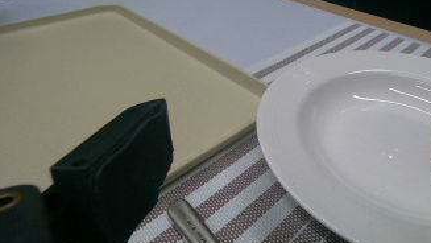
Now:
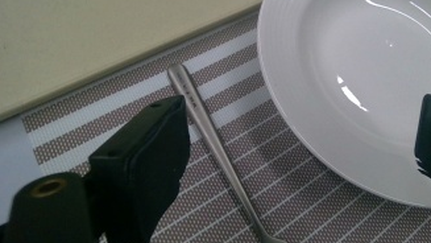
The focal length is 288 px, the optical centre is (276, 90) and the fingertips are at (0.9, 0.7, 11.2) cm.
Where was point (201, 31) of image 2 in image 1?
[198, 161]
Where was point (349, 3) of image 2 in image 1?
[339, 103]
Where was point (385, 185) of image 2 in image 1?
out of view
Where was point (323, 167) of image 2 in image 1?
out of view
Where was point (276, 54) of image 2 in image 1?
[284, 155]
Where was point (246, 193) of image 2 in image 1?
out of view
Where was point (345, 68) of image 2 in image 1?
[356, 157]
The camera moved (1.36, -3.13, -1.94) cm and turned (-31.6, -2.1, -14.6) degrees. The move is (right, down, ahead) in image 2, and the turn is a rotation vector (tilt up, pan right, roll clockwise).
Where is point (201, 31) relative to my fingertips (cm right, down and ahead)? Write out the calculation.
In image 1: (198, 161)
Lens distortion: small
Corrected for the turn = (198, 161) rotated by (31.6, 2.1, 14.6) degrees = (212, -22)
Shift in y = -22 − 31 = -53 px
Pixels from centre = -22 − 90 = -112 px
Depth = (focal length × move down − pixels from centre × move ahead) ÷ shift = (288 × (-3.13) − (-112) × (-1.94)) ÷ (-53) = (-901.44 − 217.28) ÷ (-53) = -1118.72 ÷ (-53) = 21.1 cm
Right of the camera = (x − centre x) × depth ÷ focal length = (201 − 276) × 21.1 ÷ 288 = -5.5 cm
Down from the camera = (y − centre y) × depth ÷ focal length = (31 − 90) × 21.1 ÷ 288 = -4.3 cm
Offset = (right, down, depth) − fingertips = (-5.5, -4.3, 21.1) − (0.9, 0.7, 11.2) = (-6.4, -5.0, 9.9) cm
Is that point where the fingertips would close? no
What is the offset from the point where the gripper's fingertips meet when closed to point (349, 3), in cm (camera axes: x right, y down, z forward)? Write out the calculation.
In image 1: (339, 103)
Lens distortion: small
Corrected for the turn = (339, 103) rotated by (31.6, 2.1, 14.6) degrees = (375, -48)
Shift in y = -48 − 3 = -51 px
Pixels from centre = -48 − 90 = -138 px
Depth = (focal length × move down − pixels from centre × move ahead) ÷ shift = (288 × (-3.13) − (-138) × (-1.94)) ÷ (-51) = (-901.44 − 267.72) ÷ (-51) = -1169.16 ÷ (-51) = 22.9 cm
Right of the camera = (x − centre x) × depth ÷ focal length = (349 − 276) × 22.9 ÷ 288 = 5.8 cm
Down from the camera = (y − centre y) × depth ÷ focal length = (3 − 90) × 22.9 ÷ 288 = -6.9 cm
Offset = (right, down, depth) − fingertips = (5.8, -6.9, 22.9) − (0.9, 0.7, 11.2) = (4.9, -7.6, 11.7) cm
Is that point where the fingertips would close? no
